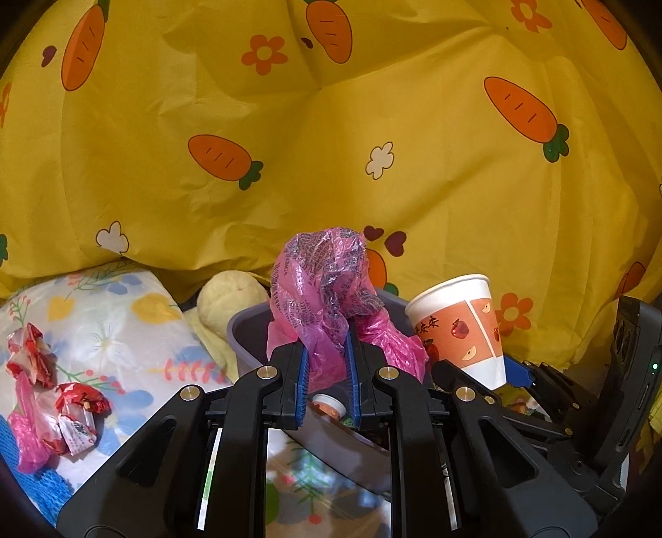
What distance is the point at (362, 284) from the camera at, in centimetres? 11.2 centimetres
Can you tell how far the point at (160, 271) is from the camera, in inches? 15.9 inches
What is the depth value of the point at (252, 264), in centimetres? 56.3 centimetres
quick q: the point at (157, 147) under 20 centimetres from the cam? no
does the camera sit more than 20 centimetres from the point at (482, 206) yes
